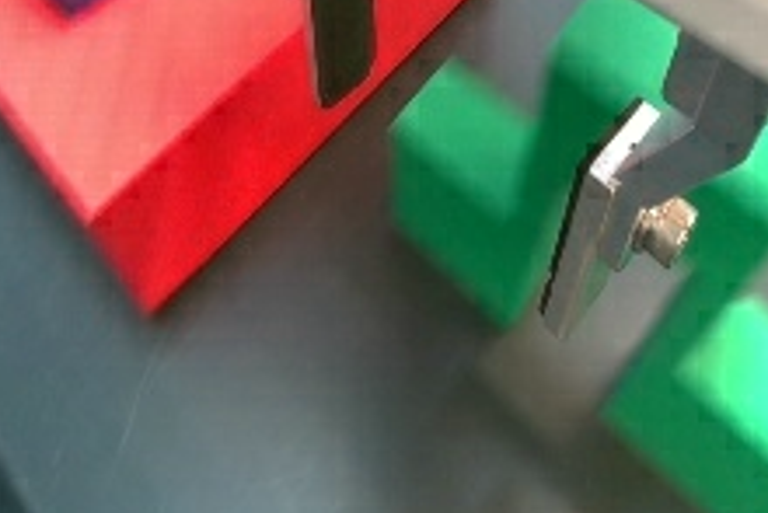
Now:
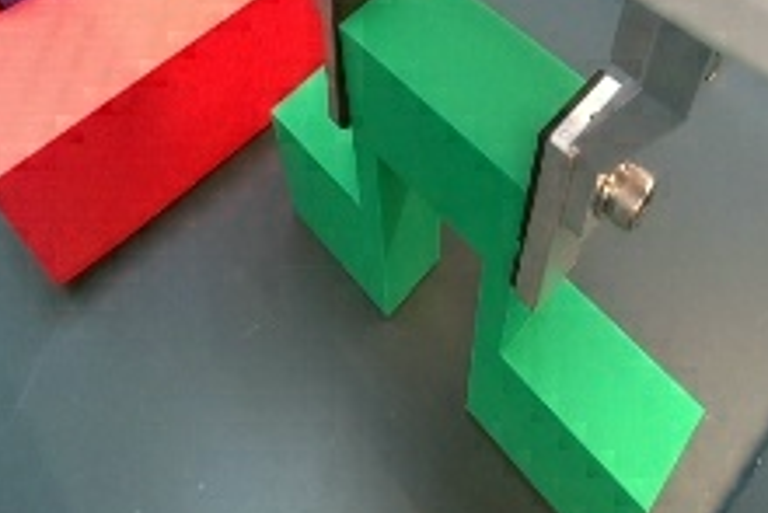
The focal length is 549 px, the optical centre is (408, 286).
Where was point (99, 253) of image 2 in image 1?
[187, 273]
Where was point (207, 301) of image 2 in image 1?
[309, 316]
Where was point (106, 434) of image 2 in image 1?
[222, 469]
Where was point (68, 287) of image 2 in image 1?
[158, 314]
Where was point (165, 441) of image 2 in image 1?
[288, 470]
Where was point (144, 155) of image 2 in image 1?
[236, 165]
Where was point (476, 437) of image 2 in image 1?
[608, 434]
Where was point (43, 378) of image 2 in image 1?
[144, 415]
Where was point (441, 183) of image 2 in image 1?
hidden
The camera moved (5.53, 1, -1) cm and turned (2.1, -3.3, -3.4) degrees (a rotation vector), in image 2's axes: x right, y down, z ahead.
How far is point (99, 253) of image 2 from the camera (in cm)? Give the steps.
Same point in image 1: (187, 273)
Lens distortion: small
Corrected for the turn = (187, 273) rotated by (-2.1, 3.3, 3.4) degrees = (224, 281)
Parallax in x = 224 - 99 = 125 px
Pixels from centre = 224 - 408 = -184 px
Depth = (focal length · move right - pixels from centre · move ahead) / parallax = (549 · 5.53 - (-184) · (-1)) / 125 = (3035.97 - 184) / 125 = 2851.97 / 125 = 22.8 cm
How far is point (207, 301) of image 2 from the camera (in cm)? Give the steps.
Same point in image 1: (309, 316)
Lens distortion: small
Corrected for the turn = (309, 316) rotated by (-2.1, 3.3, 3.4) degrees = (339, 331)
Parallax in x = 339 - 207 = 132 px
Pixels from centre = 339 - 408 = -69 px
Depth = (focal length · move right - pixels from centre · move ahead) / parallax = (549 · 5.53 - (-69) · (-1)) / 132 = (3035.97 - 69) / 132 = 2966.97 / 132 = 22.5 cm
